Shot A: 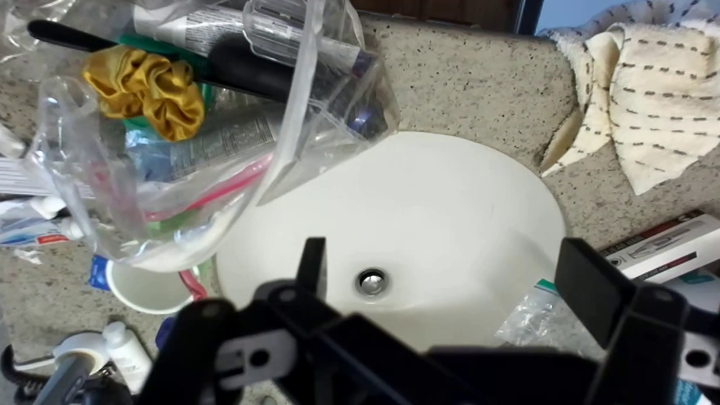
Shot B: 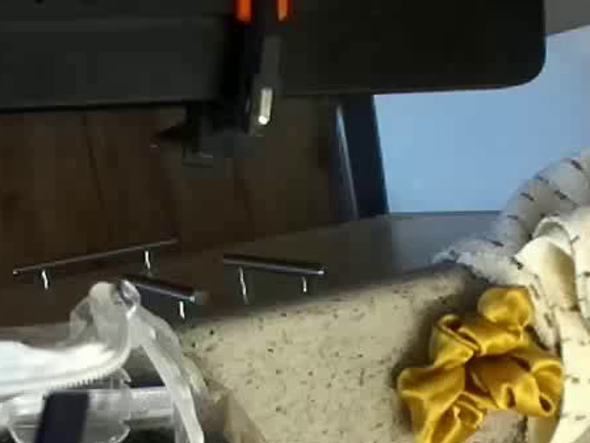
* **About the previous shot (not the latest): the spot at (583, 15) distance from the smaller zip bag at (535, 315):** 754 millimetres.
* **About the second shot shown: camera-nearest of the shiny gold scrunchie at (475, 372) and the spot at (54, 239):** The shiny gold scrunchie at (475, 372).
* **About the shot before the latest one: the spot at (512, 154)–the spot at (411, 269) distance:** 194 millimetres.
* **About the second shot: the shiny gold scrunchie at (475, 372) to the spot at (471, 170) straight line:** 659 millimetres.
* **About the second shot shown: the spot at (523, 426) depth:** 589 millimetres.
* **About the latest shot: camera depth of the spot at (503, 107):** 1113 millimetres.
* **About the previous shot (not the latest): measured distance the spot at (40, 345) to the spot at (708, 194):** 781 millimetres.
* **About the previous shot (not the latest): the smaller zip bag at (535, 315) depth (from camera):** 543 millimetres.
